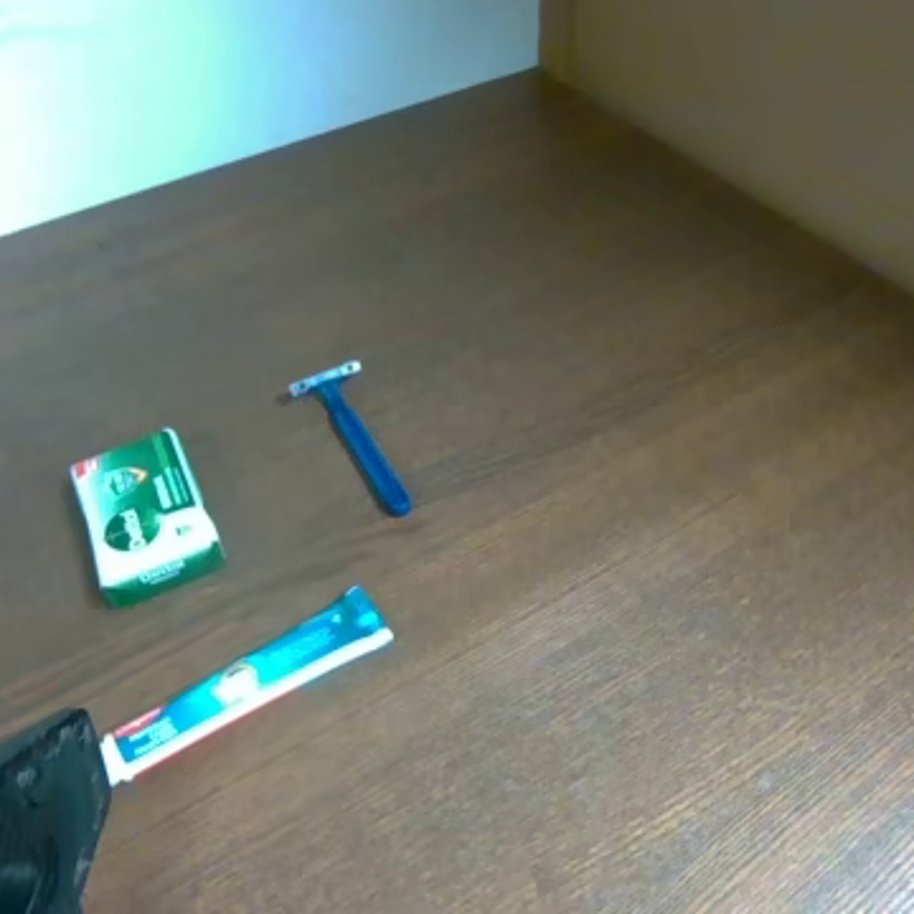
Starting at the toothpaste tube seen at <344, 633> and applying the offset to the green packet seen at <153, 534> twice, on which side of the green packet seen at <153, 534> do you land, right or left?
left
A crop window starts centred on the image; to bring it closer to the green packet seen at <153, 534>, should it slide right or left?
left
